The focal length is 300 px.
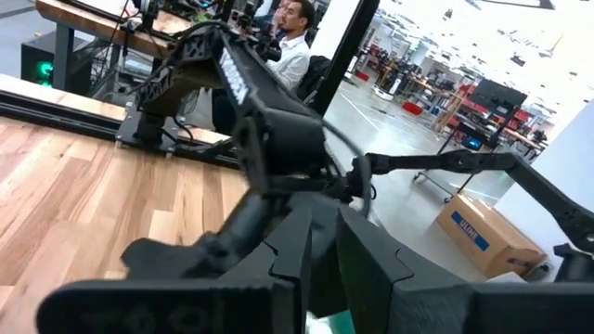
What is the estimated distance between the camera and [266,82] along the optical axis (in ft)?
1.03

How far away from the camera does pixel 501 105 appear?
11.355ft

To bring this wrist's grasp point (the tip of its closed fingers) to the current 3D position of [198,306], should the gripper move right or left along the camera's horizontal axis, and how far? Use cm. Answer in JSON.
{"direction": "left", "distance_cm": 2.2}

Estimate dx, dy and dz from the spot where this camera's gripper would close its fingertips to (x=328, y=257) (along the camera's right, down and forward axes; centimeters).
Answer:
(0.9, 3.8, 8.5)

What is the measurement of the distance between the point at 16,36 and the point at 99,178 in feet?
11.29

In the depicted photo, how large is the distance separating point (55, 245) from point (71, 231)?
3.3cm

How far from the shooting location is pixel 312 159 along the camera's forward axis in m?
0.27

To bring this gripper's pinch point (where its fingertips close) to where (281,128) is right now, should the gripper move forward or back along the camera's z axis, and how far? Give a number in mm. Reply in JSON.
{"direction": "forward", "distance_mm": 136}

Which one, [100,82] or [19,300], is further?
[100,82]

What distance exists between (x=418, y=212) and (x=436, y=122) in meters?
2.74

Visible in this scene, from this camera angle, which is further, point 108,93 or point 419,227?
point 419,227

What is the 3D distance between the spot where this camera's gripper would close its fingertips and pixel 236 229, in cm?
15.8

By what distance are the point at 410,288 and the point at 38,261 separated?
0.51m

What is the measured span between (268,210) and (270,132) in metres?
0.06

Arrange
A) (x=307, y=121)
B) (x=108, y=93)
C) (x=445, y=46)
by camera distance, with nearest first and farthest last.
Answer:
(x=307, y=121)
(x=108, y=93)
(x=445, y=46)

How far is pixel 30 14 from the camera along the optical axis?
335.5 centimetres

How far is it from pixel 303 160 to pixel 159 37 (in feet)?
5.42

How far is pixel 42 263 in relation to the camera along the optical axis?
1.285 ft

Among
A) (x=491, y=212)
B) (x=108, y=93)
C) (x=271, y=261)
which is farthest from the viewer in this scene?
(x=491, y=212)

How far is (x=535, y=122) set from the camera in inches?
161.32

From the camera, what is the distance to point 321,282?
197mm

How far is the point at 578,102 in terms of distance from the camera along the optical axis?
3.86 meters

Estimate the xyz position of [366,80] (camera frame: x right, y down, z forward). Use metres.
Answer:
(1.299, -1.726, 5.803)

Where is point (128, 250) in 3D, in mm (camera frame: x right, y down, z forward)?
(-167, 79, 292)

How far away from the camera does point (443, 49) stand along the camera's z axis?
5.06 metres

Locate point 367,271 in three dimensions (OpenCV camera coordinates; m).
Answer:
(0.016, 0.024, 0.070)

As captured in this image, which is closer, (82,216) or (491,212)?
(82,216)
